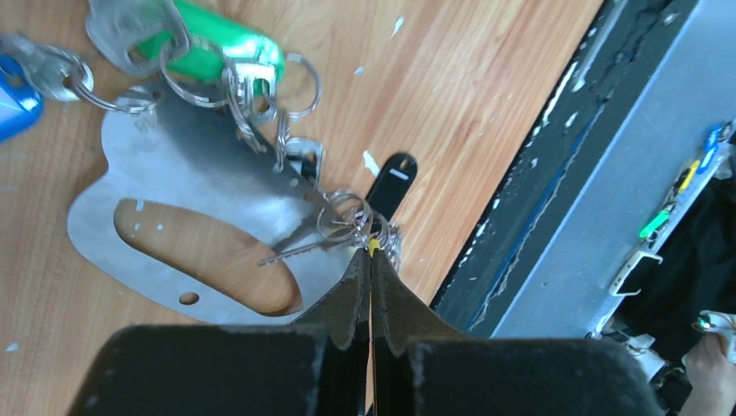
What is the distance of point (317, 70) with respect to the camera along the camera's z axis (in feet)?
0.497

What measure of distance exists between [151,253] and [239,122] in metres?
0.065

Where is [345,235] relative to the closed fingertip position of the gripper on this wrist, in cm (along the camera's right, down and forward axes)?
(-1.3, -0.6, 3.3)

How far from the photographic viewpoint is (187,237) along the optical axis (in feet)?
0.504

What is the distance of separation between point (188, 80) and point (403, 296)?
0.099m

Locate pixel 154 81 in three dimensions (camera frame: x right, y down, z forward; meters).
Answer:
(-0.070, -0.042, 0.118)

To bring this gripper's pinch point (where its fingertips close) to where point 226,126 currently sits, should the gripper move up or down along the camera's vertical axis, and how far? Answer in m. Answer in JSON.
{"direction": "up", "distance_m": 0.048}

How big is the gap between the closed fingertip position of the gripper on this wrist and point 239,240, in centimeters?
6.3

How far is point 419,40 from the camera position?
17.2 centimetres

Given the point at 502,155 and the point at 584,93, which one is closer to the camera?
the point at 502,155

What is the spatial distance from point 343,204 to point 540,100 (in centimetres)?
15.5

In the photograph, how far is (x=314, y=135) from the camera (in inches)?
6.49

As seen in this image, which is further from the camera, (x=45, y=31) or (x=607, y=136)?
(x=607, y=136)

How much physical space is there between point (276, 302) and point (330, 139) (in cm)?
9.2

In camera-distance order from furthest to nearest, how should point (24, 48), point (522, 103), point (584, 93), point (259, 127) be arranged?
point (584, 93) → point (522, 103) → point (259, 127) → point (24, 48)

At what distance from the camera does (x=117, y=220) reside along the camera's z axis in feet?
0.444

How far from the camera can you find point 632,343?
85.6 cm

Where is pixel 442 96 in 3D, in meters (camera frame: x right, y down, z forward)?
(0.035, -0.060, 0.196)

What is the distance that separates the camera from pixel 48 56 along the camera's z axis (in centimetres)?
10.3

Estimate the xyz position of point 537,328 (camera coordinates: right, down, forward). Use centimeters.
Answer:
(20.8, 15.0, 47.6)

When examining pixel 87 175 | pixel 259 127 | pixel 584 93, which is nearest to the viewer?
pixel 87 175

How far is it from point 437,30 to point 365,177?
0.255 feet

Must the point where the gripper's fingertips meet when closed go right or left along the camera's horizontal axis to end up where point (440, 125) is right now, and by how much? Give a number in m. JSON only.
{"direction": "right", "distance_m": 0.037}

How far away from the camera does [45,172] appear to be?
11.7cm

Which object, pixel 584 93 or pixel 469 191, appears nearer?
pixel 469 191

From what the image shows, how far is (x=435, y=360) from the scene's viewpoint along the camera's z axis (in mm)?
33

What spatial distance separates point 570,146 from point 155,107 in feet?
0.960
